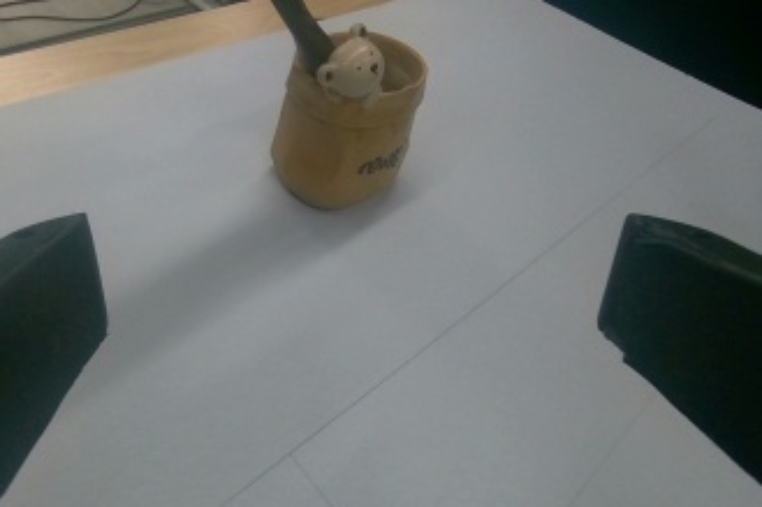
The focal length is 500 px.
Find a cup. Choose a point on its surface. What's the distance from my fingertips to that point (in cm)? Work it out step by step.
Where the fingertips would meet: pixel (341, 256), depth ~ 10.8 cm
Cup: pixel (341, 140), depth ~ 27.0 cm
Forward = object depth - fingertip depth = 27.0 - 10.8 = 16.2 cm
Right of the fingertips ~ 0.7 cm
Down from the fingertips ~ -7.0 cm
Total distance = sqrt(forward**2 + right**2 + down**2) = sqrt(16.2**2 + 0.7**2 + (-7.0)**2) = 17.7 cm
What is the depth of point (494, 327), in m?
0.27
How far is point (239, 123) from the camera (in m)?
0.36
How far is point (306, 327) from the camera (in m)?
0.26
